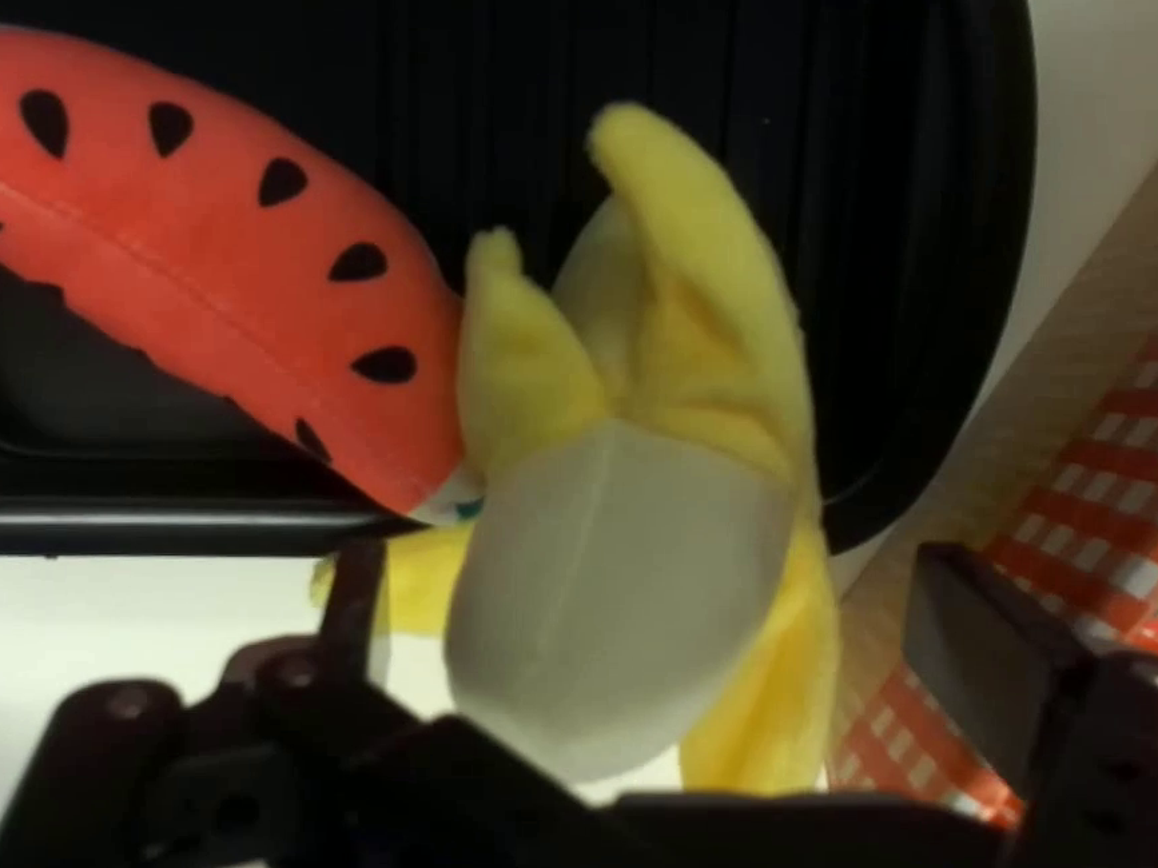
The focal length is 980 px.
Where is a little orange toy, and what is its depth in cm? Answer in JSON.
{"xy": [146, 198], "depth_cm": 17.6}
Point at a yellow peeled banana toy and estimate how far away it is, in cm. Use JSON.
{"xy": [627, 598], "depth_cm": 14.1}
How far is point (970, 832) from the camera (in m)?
0.092
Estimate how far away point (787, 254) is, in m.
0.224
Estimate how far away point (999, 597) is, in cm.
13.4
